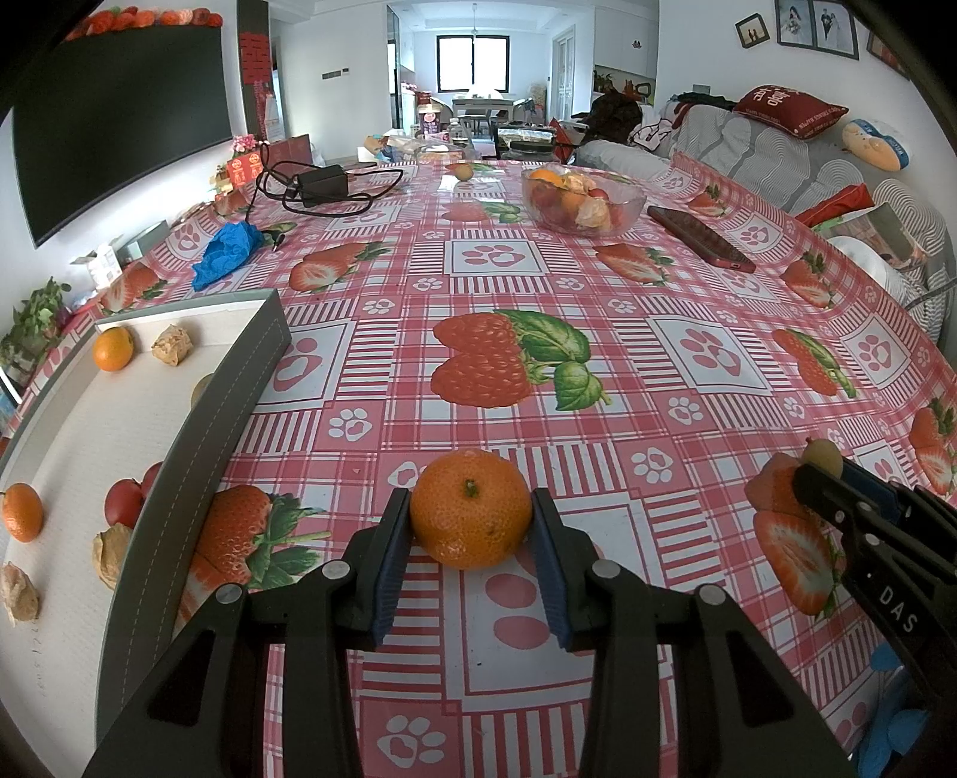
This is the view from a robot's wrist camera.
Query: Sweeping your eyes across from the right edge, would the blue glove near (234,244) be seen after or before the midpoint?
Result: after
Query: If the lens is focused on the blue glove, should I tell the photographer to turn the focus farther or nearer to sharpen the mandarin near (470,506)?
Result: nearer
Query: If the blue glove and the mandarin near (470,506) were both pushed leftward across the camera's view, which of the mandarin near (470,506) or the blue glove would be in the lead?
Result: the blue glove
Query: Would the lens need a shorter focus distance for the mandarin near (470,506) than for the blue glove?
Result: yes
